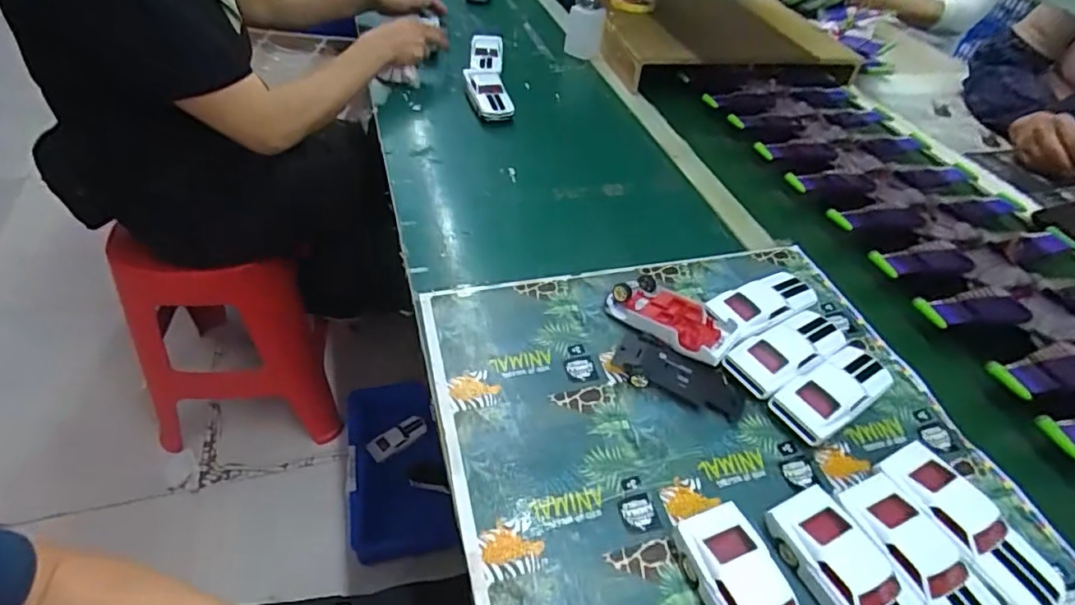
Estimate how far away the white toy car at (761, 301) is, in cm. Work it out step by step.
Opposite edges: (719, 322), (805, 282)
Real span: about 9.8 cm
Span in the image = sqrt((805 - 719)^2 + (322 - 282)^2) = 95 px
Focal length: about 560 px
Depth = focal length * real span / span in the image = 560 * 9.8 / 95 = 57.8 cm
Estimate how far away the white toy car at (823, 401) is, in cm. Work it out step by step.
Opposite edges: (787, 427), (875, 358)
Real span: about 10.1 cm
Span in the image = sqrt((875 - 787)^2 + (427 - 358)^2) = 112 px
Depth = focal length * real span / span in the image = 560 * 10.1 / 112 = 50.5 cm
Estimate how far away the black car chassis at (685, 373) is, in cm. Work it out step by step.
Opposite edges: (615, 351), (744, 404)
Real span: about 12.8 cm
Span in the image = sqrt((744 - 615)^2 + (404 - 351)^2) = 139 px
Depth = focal length * real span / span in the image = 560 * 12.8 / 139 = 51.6 cm
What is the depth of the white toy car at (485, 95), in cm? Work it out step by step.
Opposite edges: (475, 70), (500, 121)
Real span: about 8.9 cm
Span in the image = sqrt((500 - 475)^2 + (121 - 70)^2) = 57 px
Depth = focal length * real span / span in the image = 560 * 8.9 / 57 = 87.4 cm
